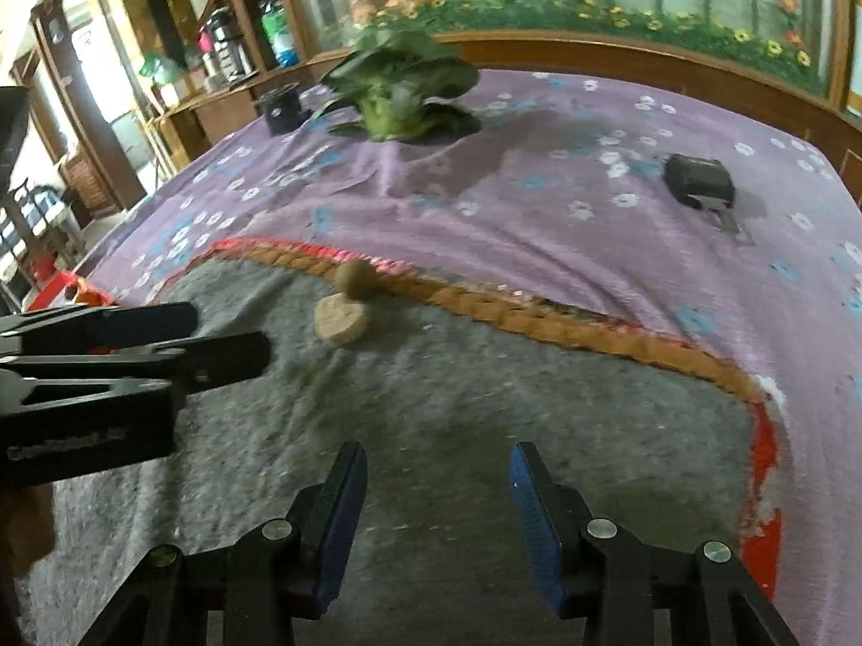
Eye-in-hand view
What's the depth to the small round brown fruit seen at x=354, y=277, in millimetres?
192 millimetres.
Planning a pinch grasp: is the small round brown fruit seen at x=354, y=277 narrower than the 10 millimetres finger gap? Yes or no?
No.
